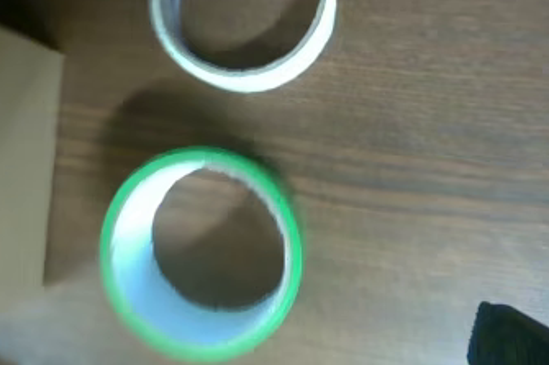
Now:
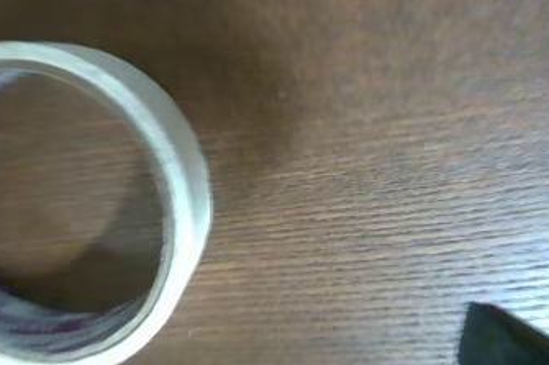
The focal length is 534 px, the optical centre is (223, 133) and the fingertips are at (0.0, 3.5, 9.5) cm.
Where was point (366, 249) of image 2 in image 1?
[417, 68]
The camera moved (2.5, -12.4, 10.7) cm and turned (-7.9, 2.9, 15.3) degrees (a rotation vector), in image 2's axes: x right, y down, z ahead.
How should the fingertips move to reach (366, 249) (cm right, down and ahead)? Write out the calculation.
Match in image 1: (417, 68)
Lens distortion: small
Without the rotation = (417, 68) rotated by (7.9, -2.9, -15.3) degrees = (359, -53)
Parallax in y = -53 − 249 = -302 px
Pixels from centre = -53 − 133 = -186 px
Depth = (focal length × move down − pixels from centre × move ahead) ÷ parallax = (534 × (-12.4) − (-186) × 10.7) ÷ (-302) = (-6621.6 − (-1990.2)) ÷ (-302) = -4631.4 ÷ (-302) = 15.3 cm
Right of the camera = (x − centre x) × depth ÷ focal length = (366 − 223) × 15.3 ÷ 534 = 4.1 cm
Down from the camera = (y − centre y) × depth ÷ focal length = (249 − 133) × 15.3 ÷ 534 = 3.3 cm
Offset = (right, down, depth) − fingertips = (4.1, 3.3, 15.3) − (0.0, 3.5, 9.5) = (4.1, -0.2, 5.8) cm
Between the fingers? no
